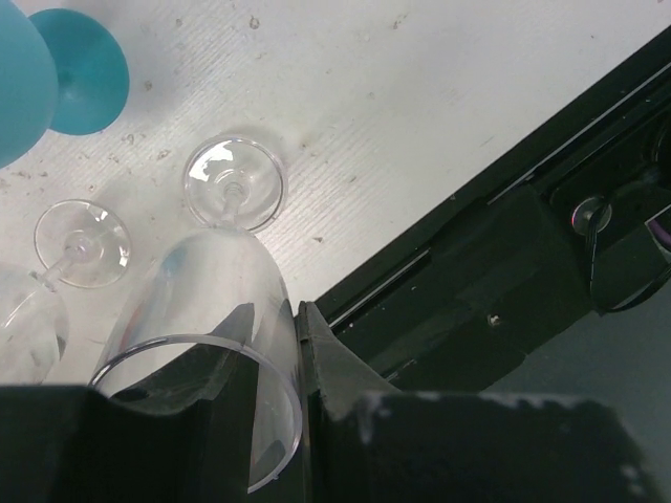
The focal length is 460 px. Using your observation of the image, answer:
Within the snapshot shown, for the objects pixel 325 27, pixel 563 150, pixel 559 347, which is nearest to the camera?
pixel 325 27

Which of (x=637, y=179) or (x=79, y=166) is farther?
(x=637, y=179)

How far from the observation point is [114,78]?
0.28 metres

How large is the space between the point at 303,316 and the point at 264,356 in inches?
0.80

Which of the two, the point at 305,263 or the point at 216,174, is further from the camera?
the point at 305,263

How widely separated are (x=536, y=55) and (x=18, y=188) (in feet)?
1.19

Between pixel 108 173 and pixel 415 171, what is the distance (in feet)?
0.70

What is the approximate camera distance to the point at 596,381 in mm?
424

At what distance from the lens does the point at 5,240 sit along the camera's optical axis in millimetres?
305

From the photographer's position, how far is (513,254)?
36.4 cm

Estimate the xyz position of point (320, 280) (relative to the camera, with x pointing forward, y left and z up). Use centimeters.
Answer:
(35.2, 1.3, -2.2)

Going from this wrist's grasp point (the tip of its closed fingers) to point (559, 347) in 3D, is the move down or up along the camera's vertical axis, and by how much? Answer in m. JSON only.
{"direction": "down", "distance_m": 0.063}

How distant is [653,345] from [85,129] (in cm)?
48.8

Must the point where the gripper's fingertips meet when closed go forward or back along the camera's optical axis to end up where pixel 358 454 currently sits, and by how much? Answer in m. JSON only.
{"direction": "back", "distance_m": 0.116}

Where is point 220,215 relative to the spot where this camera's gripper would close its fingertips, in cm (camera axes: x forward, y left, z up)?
(17.3, 6.4, 4.5)

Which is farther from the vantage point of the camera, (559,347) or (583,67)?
(559,347)

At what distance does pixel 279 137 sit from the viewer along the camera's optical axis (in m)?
0.31

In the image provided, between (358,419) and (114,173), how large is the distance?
31.5 centimetres

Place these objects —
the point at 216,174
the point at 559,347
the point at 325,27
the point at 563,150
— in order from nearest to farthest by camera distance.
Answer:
the point at 325,27
the point at 216,174
the point at 563,150
the point at 559,347

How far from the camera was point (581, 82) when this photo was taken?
32.3 cm

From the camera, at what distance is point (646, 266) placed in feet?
1.25

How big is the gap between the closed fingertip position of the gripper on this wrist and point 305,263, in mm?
196

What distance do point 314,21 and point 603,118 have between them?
214 mm

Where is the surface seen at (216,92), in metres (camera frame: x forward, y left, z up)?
(0.290, 0.078, 0.103)

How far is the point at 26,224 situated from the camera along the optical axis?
303 millimetres

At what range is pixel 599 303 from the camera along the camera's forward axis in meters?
0.39

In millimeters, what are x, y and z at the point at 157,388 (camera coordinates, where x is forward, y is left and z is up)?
(73, 30, -23)
